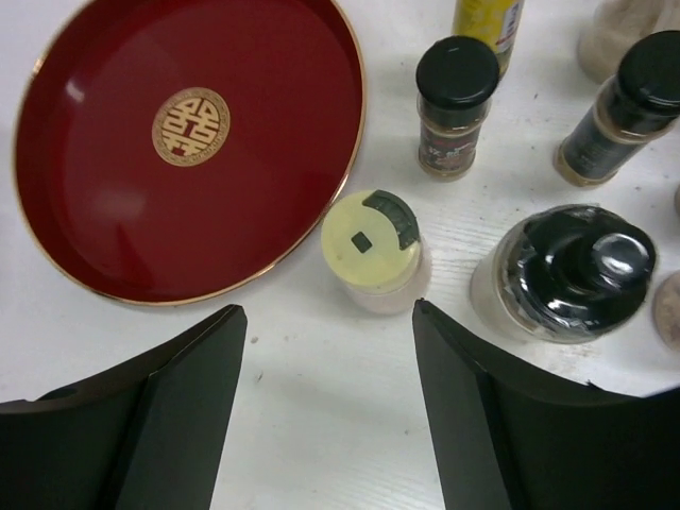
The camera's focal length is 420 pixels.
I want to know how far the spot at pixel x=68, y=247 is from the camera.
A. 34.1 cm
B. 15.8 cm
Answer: A. 34.1 cm
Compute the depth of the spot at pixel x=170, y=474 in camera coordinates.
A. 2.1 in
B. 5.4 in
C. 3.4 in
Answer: C. 3.4 in
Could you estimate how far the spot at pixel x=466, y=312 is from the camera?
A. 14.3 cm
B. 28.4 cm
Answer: B. 28.4 cm
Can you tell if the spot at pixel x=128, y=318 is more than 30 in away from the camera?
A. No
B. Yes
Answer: A. No
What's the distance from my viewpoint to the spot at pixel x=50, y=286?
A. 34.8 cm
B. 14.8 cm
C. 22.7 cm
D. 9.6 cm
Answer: A. 34.8 cm
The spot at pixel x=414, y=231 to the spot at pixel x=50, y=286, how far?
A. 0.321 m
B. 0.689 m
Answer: A. 0.321 m
